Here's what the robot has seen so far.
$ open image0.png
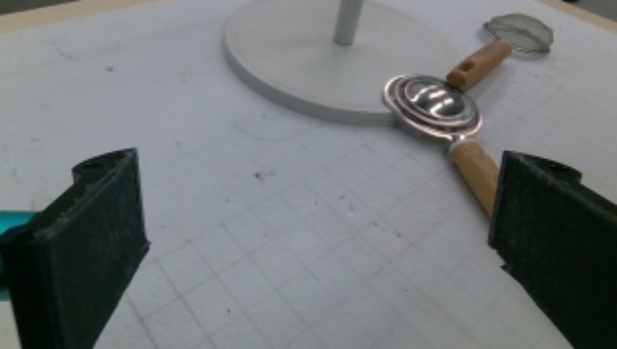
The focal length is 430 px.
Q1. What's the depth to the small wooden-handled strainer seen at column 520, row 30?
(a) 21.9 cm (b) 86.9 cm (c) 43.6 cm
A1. c

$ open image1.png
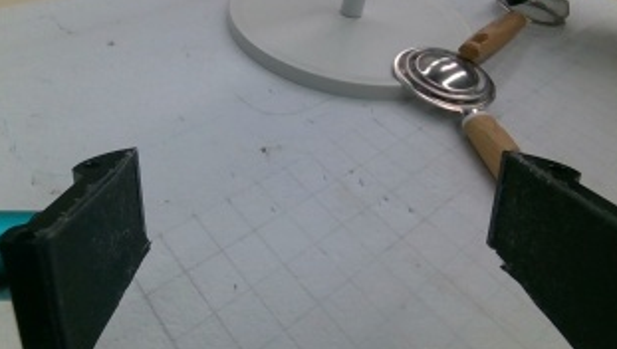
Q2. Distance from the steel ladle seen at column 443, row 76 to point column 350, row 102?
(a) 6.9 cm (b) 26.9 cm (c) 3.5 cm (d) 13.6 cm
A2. a

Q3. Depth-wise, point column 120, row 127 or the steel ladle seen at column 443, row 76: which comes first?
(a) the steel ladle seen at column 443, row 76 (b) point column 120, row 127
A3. b

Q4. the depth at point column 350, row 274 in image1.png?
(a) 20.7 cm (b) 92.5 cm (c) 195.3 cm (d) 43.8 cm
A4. a

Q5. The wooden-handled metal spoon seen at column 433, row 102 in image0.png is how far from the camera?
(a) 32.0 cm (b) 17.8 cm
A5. a

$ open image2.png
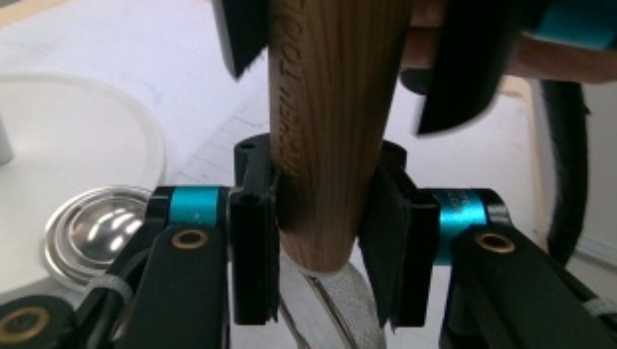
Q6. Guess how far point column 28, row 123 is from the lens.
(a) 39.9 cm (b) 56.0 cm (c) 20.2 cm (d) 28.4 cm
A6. d

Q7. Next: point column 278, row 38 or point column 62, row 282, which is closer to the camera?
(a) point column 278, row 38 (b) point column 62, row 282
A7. a

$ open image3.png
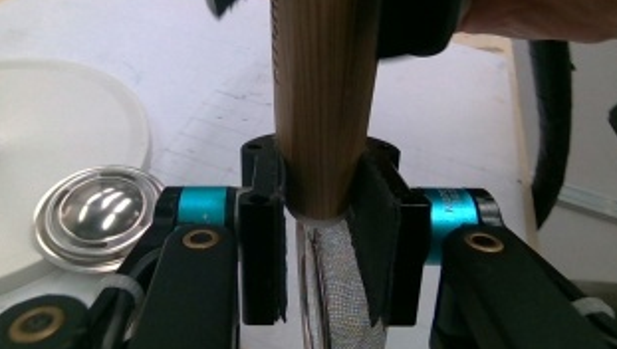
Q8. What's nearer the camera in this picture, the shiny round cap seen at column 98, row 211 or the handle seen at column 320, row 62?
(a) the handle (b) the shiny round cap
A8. a

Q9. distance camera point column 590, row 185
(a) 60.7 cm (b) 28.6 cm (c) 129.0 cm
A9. c

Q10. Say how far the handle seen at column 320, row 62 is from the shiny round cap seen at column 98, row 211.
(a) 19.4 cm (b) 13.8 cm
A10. a

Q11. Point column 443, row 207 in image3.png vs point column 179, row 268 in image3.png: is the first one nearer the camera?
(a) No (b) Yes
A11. a

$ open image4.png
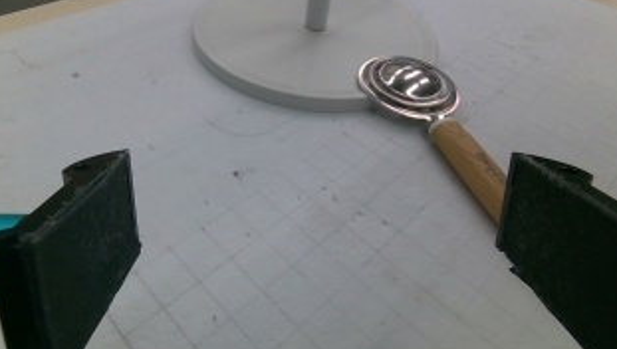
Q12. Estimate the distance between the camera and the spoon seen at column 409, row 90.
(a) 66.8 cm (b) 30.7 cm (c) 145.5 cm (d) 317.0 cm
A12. b

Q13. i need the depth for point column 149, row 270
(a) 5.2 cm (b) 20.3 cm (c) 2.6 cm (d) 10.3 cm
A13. b

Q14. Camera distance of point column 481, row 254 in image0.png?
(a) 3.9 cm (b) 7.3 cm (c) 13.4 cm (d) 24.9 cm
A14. d

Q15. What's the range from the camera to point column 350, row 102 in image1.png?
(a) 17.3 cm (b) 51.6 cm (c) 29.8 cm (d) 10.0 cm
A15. c

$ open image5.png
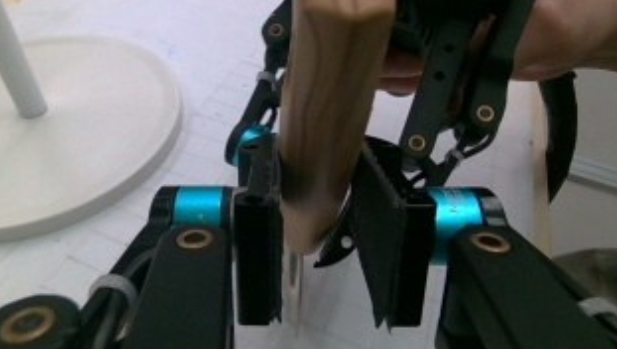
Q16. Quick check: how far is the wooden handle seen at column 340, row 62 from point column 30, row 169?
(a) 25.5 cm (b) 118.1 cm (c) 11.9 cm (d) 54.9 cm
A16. a

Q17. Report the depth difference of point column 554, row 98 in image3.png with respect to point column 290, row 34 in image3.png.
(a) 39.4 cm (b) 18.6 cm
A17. b

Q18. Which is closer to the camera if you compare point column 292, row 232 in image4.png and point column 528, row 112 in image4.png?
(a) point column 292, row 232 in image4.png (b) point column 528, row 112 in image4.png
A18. a

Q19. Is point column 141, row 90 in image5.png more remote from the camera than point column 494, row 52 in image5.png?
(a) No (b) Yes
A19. b

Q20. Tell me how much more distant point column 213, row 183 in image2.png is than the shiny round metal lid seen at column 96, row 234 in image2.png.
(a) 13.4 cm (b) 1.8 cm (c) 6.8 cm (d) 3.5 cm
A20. c

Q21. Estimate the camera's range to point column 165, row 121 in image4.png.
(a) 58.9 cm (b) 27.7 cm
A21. b

